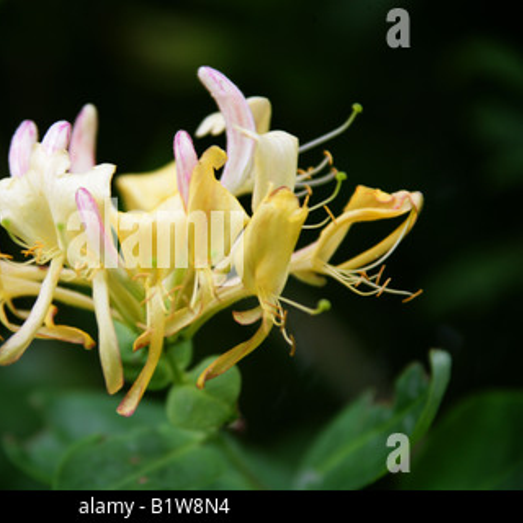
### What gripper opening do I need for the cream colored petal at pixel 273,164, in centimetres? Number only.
0.6

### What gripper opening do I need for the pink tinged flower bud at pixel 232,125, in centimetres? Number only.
0.4

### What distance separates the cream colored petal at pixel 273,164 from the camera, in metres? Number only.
0.183

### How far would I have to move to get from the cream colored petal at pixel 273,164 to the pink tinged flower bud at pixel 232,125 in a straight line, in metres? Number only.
0.011

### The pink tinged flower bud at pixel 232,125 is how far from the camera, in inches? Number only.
7.5

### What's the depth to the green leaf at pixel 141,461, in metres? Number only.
0.209

